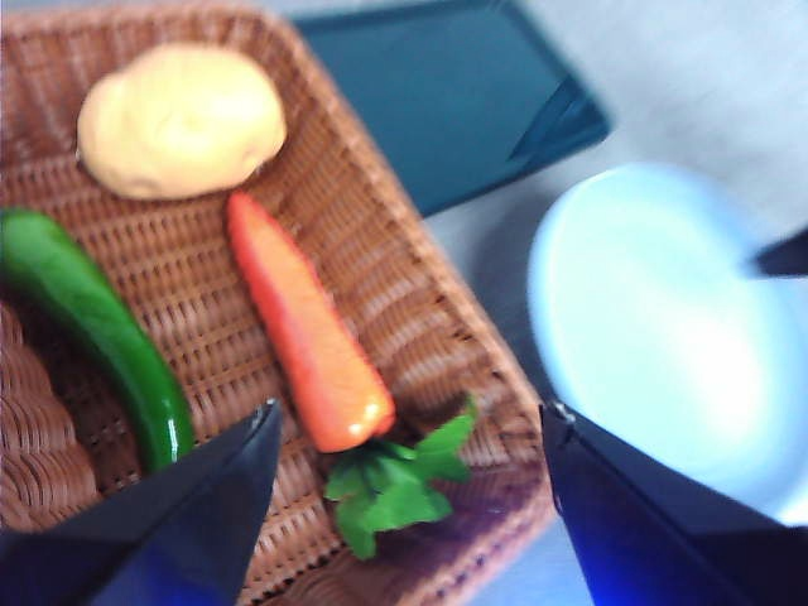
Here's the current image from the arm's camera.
| the yellow-brown potato lateral offset from jaws | 9.9 centimeters left. |
| the carrot fingertip range | 12.7 centimeters. |
| the long green vegetable horizontal side vs hand | Left. |
| forward distance from fingertips along the gripper's pointing direction to the wicker basket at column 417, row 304 | 14.1 centimeters. |
| approach-axis distance from the fingertips to the long green vegetable | 9.2 centimeters. |
